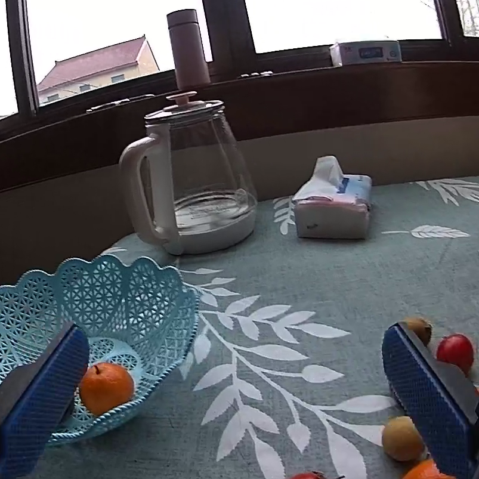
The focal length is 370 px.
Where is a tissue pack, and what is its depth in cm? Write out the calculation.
Location: (330, 206)
Endpoints: (293, 196), (369, 199)
Size in pixels = √((369 − 293)² + (199 − 196)²) = 76 px
Actual size ≈ 9.8 cm
Depth = focal length × actual size ÷ size in pixels = 370 × 9.8 ÷ 76 = 47.7 cm
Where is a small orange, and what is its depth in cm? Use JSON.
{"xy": [105, 386], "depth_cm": 21.4}
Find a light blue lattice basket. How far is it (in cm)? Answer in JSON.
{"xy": [135, 311], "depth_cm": 32.0}
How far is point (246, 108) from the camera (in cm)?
66.6
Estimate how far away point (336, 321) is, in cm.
29.5
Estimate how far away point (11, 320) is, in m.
0.295
